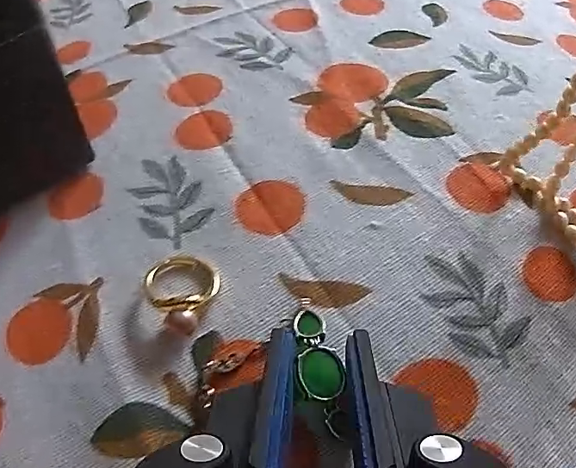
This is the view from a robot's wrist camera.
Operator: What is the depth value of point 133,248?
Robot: around 15.3 cm
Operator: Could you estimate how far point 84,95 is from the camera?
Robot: around 19.9 cm
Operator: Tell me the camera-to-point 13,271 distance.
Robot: around 14.9 cm
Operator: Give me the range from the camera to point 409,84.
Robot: around 19.4 cm
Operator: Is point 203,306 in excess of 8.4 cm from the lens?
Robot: yes
